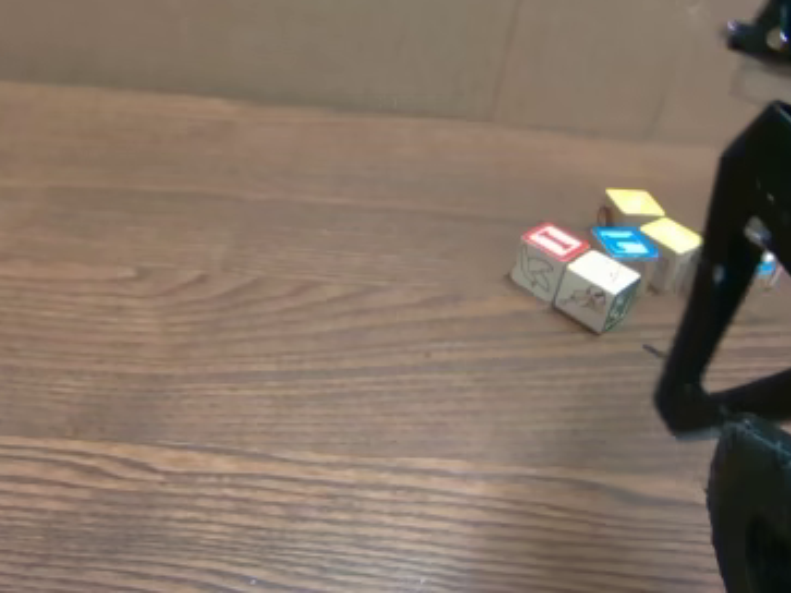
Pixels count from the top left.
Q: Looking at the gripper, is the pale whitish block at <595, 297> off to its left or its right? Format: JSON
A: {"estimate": "right"}
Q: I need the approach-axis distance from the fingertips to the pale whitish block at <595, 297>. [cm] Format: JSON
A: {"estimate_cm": 24.9}
